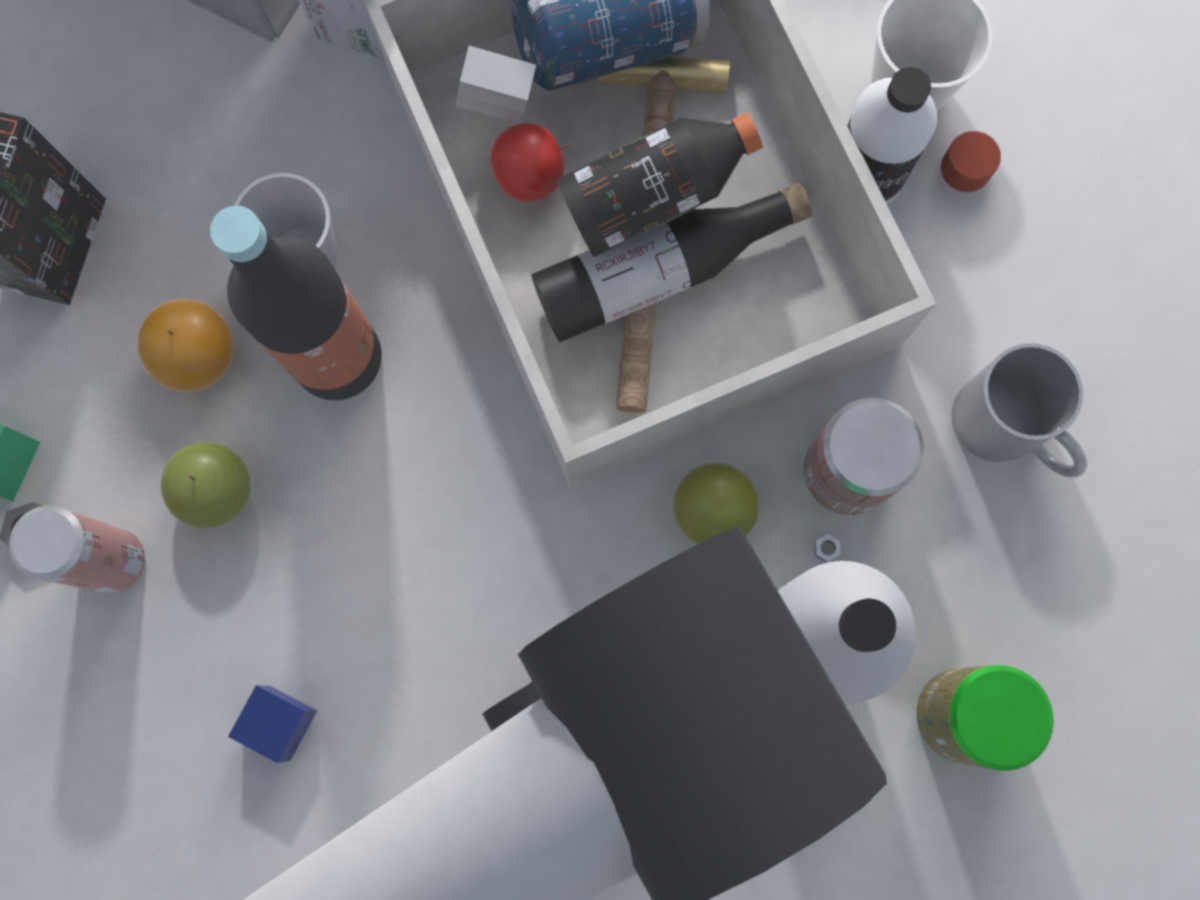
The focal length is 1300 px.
Prompt: How far from the camera would you say the point at (x=91, y=450) is?
Response: 107.3cm

Prompt: What distance separates the ball at (x=715, y=502) from the bottle at (x=659, y=261)?
Response: 19.7cm

Prompt: The point at (x=332, y=247) is how far from the point at (x=91, y=450)?
Response: 26.1cm

Prompt: Give me the depth of the point at (x=759, y=220).
Response: 105.1cm

Prompt: which is deeper the point at (x=780, y=718) or the ball at (x=715, y=502)
Response: The ball at (x=715, y=502)

Prompt: What is the distance between the camera and the cup at (x=933, y=42)?
Response: 110.2cm

